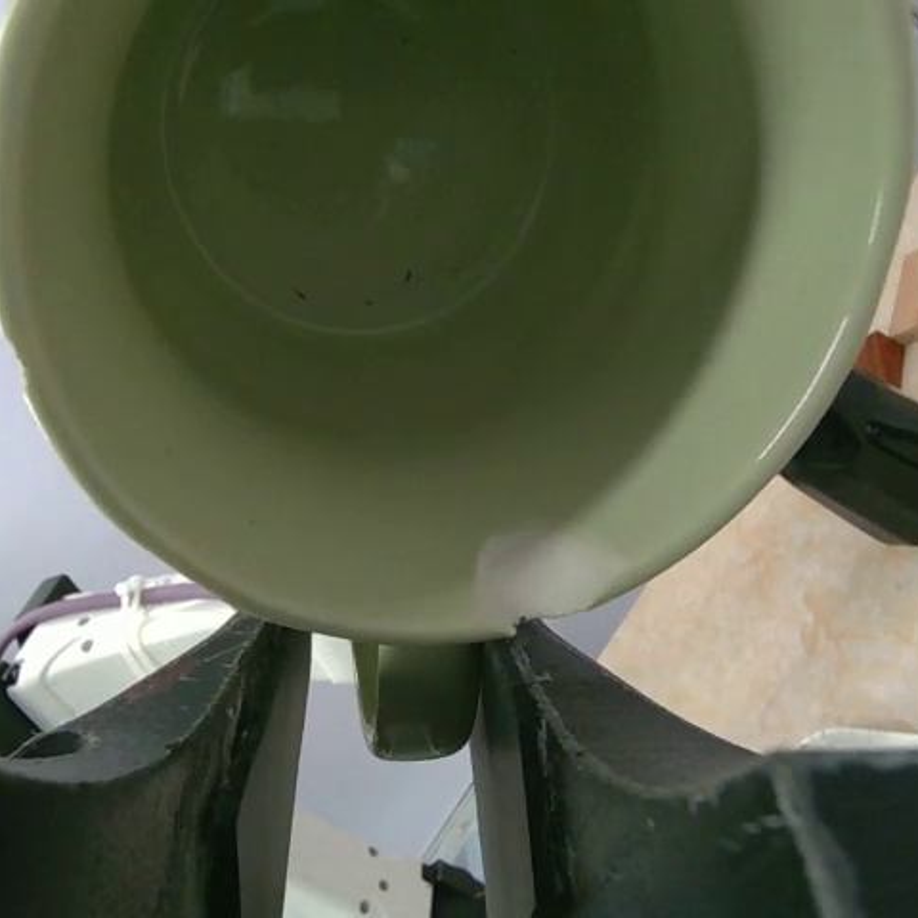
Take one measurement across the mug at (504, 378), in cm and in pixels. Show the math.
Actual size ≈ 9.0 cm
Edge pixels: (25, 378), (842, 378)
Apparent size = 842 − 25 = 817 px
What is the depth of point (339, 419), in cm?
12.8
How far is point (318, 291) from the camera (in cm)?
13.5
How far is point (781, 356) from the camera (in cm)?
10.1
